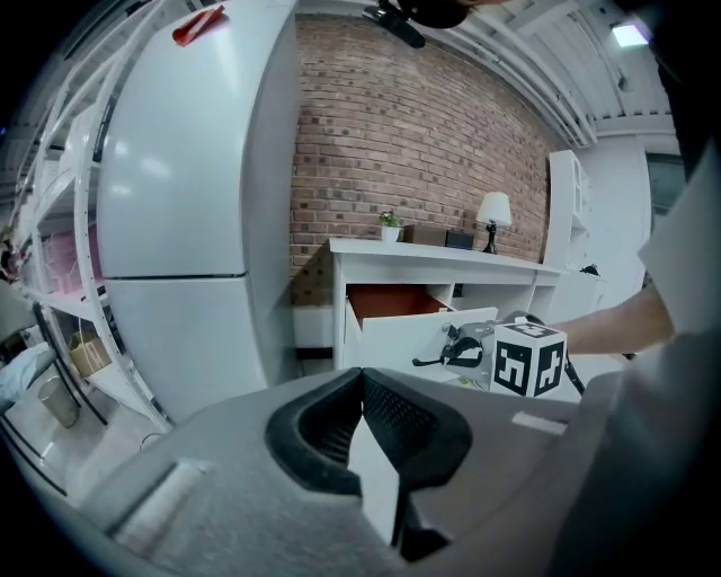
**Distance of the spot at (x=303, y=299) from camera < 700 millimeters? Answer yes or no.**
no

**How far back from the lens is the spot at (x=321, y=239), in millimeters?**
878 millimeters

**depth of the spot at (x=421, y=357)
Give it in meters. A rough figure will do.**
0.29 meters

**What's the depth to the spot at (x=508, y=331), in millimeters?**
147 millimeters

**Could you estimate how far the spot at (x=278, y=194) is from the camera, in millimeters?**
530 millimeters

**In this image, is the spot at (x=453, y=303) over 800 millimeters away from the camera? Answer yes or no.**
yes

